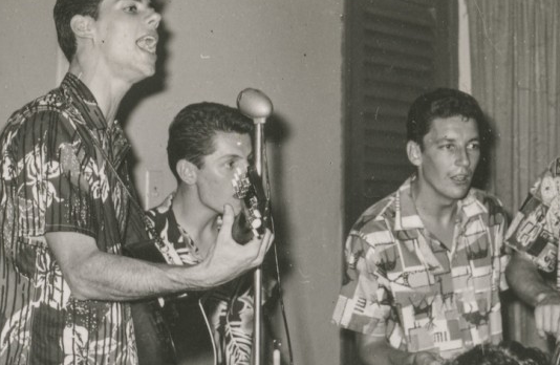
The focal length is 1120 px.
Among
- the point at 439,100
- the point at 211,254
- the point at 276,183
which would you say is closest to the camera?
the point at 211,254

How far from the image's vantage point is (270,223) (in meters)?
2.52

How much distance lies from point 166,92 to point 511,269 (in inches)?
57.2

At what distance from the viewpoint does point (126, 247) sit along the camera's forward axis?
302 centimetres

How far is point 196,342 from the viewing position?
317 cm

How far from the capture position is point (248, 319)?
373 centimetres

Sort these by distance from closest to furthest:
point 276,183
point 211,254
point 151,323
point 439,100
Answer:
point 211,254 → point 151,323 → point 439,100 → point 276,183

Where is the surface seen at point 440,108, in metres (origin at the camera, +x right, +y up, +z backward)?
(0.55, 0.25, -3.81)

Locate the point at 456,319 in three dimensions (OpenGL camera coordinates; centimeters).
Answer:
(58, -45, -368)

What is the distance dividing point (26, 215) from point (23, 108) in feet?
0.93

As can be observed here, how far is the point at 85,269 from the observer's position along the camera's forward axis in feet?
8.46

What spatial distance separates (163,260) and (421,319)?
0.95 meters

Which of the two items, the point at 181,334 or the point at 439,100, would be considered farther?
the point at 439,100

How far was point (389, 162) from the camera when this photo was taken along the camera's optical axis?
5.30 m

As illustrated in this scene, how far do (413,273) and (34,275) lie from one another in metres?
1.42

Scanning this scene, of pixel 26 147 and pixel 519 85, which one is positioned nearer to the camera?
pixel 26 147

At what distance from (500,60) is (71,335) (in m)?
3.47

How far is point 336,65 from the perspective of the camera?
511 cm

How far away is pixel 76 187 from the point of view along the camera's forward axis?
2.66 metres

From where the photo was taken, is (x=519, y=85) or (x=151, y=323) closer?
(x=151, y=323)

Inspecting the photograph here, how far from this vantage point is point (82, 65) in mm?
2966

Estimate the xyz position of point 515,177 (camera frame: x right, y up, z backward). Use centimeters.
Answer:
(117, 2, -551)

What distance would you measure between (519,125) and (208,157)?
7.44 ft
